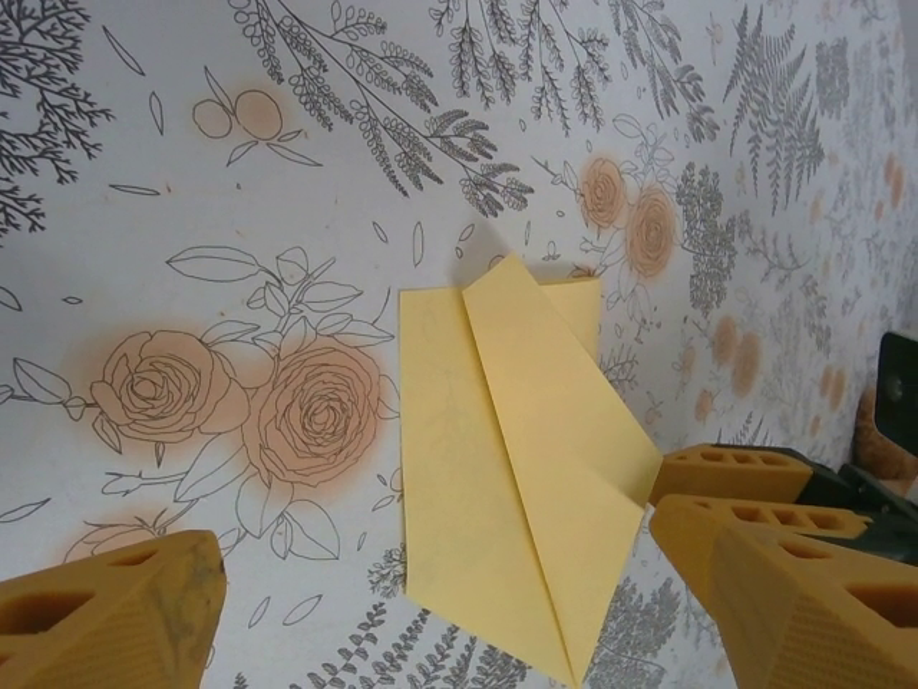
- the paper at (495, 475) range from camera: 20.8cm
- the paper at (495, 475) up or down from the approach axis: down
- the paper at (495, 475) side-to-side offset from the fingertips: right: 1.3cm
